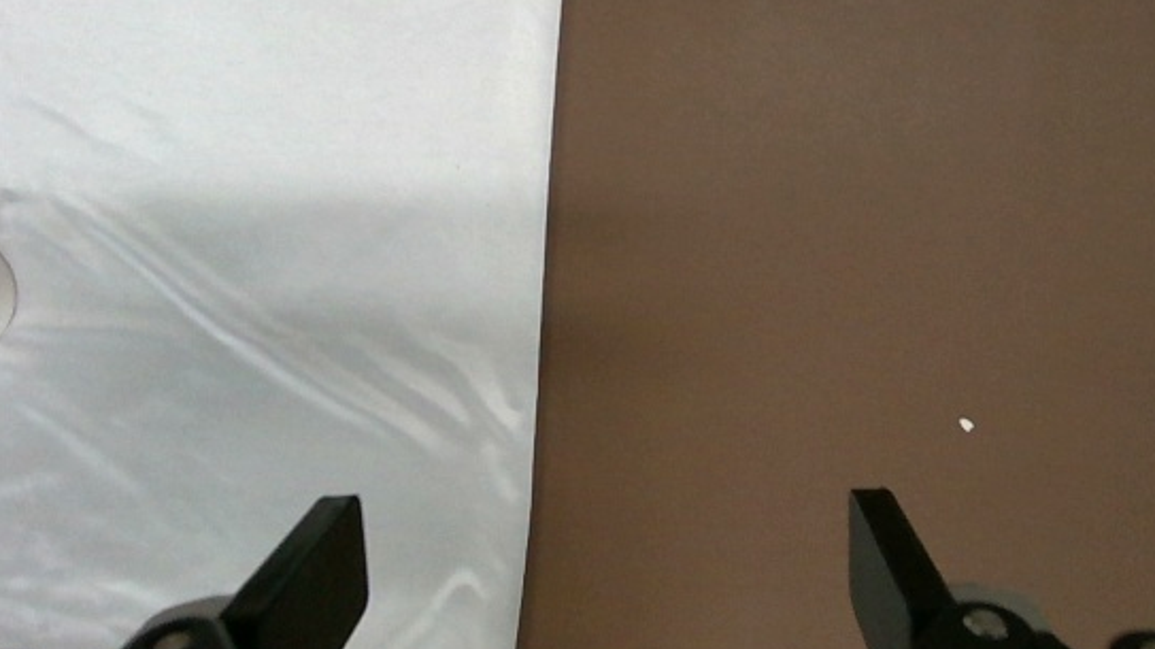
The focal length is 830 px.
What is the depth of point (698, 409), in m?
0.572
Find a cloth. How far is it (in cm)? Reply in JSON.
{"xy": [256, 224], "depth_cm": 54.4}
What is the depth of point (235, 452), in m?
0.557
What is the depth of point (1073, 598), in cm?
58.6
